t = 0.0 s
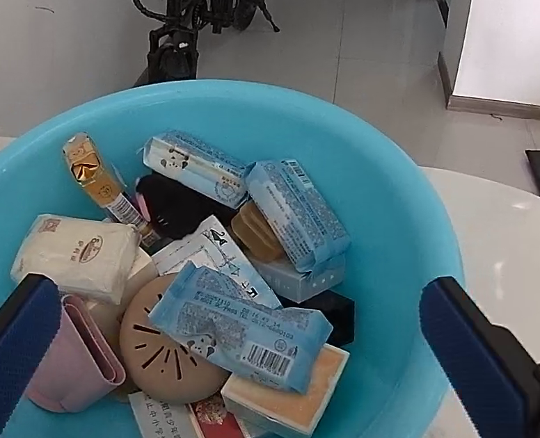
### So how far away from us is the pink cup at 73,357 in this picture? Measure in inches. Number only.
8.7

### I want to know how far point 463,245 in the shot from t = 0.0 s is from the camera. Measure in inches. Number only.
13.5

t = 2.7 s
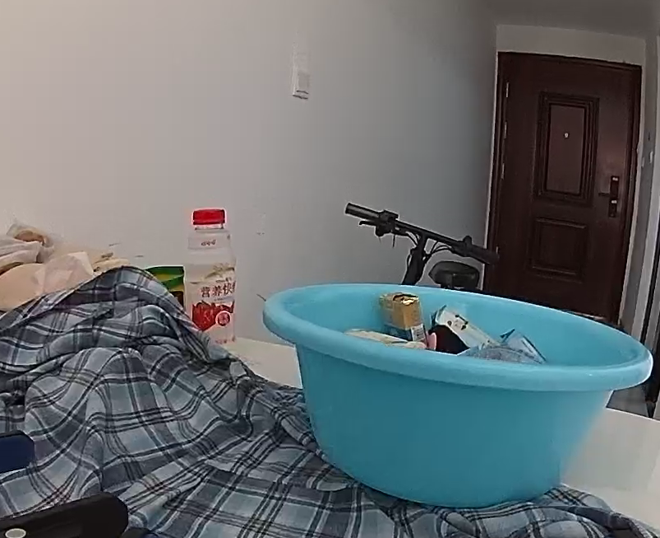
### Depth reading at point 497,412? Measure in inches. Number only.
11.1

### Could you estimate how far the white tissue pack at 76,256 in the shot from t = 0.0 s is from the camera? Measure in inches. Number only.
9.7

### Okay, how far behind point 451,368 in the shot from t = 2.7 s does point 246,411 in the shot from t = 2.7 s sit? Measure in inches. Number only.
8.1

